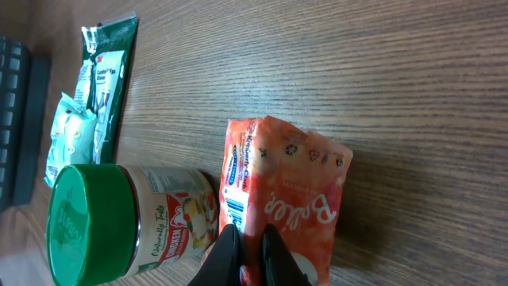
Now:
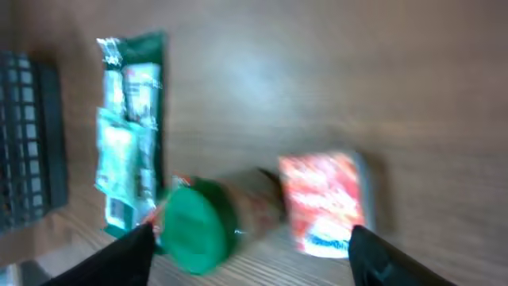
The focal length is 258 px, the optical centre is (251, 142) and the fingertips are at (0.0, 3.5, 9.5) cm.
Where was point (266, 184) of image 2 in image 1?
[198, 184]
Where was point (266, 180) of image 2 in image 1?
[200, 180]
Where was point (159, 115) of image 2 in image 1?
[117, 105]
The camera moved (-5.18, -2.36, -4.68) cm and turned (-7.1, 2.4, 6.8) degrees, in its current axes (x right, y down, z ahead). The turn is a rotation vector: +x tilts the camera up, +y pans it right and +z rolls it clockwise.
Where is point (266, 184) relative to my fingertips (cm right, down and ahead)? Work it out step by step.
In image 1: (198, 184)
Lens distortion: small
Without the rotation = (198, 184) rotated by (7.1, -2.4, -6.8) degrees = (191, 159)
Disparity in x = 191 - 266 = -75 px
Pixels from centre = 191 - 251 = -60 px
Depth = (focal length * move right - pixels from centre * move ahead) / disparity = (258 * (-5.18) - (-60) * (-4.68)) / (-75) = (-1336.44 - 280.8) / (-75) = -1617.24 / (-75) = 21.6 cm
Right of the camera = (x - centre x) * depth / focal length = (266 - 251) * 21.6 / 258 = 1.3 cm
Down from the camera = (y - centre y) * depth / focal length = (184 - 142) * 21.6 / 258 = 3.5 cm
Offset = (right, down, depth) - fingertips = (1.3, 3.5, 21.6) - (0.0, 3.5, 9.5) = (1.3, 0.0, 12.1) cm
If I closed now, would that point be between the fingertips? no
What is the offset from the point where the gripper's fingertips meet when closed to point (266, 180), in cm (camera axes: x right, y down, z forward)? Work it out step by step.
In image 1: (200, 180)
Lens distortion: small
Without the rotation = (200, 180) rotated by (7.1, -2.4, -6.8) degrees = (192, 154)
Disparity in x = 192 - 266 = -74 px
Pixels from centre = 192 - 251 = -59 px
Depth = (focal length * move right - pixels from centre * move ahead) / disparity = (258 * (-5.18) - (-59) * (-4.68)) / (-74) = (-1336.44 - 276.12) / (-74) = -1612.56 / (-74) = 21.8 cm
Right of the camera = (x - centre x) * depth / focal length = (266 - 251) * 21.8 / 258 = 1.3 cm
Down from the camera = (y - centre y) * depth / focal length = (180 - 142) * 21.8 / 258 = 3.2 cm
Offset = (right, down, depth) - fingertips = (1.3, 3.2, 21.8) - (0.0, 3.5, 9.5) = (1.3, -0.3, 12.3) cm
If I closed now, would that point be between the fingertips? no
